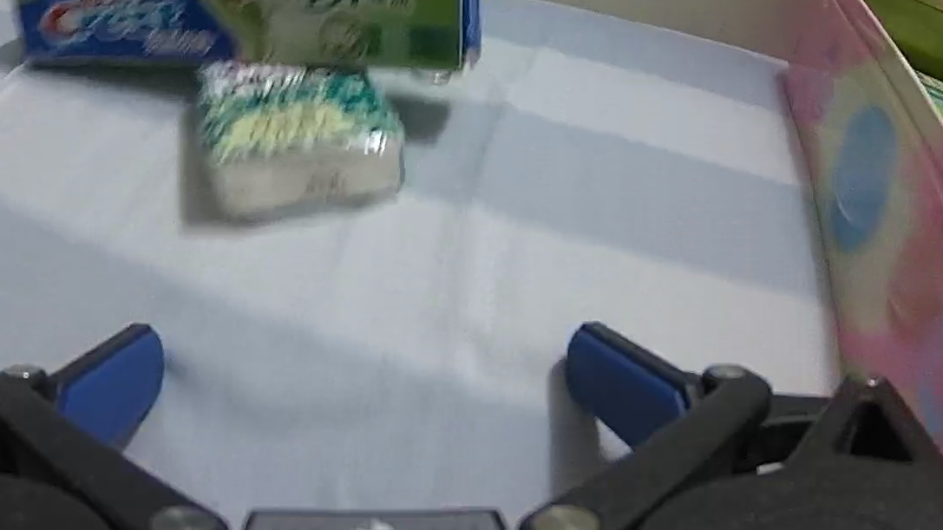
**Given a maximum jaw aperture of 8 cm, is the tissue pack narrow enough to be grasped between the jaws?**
yes

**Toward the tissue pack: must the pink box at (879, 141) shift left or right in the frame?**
left

